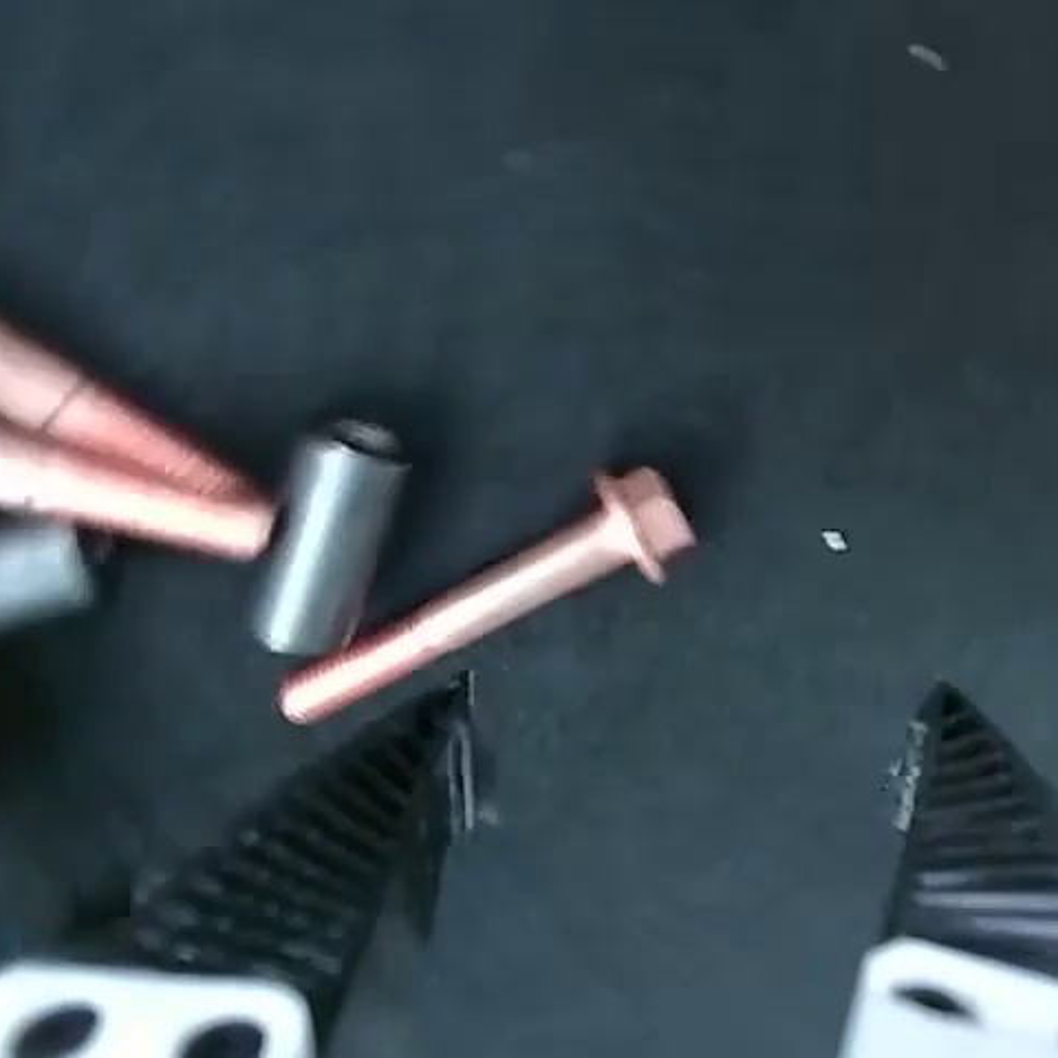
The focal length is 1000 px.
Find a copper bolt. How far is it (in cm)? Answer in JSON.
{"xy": [490, 596], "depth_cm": 17.7}
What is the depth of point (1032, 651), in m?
0.214
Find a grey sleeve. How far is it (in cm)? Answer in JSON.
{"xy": [325, 536], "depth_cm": 16.1}
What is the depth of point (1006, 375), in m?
0.178
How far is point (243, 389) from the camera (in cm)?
15.1
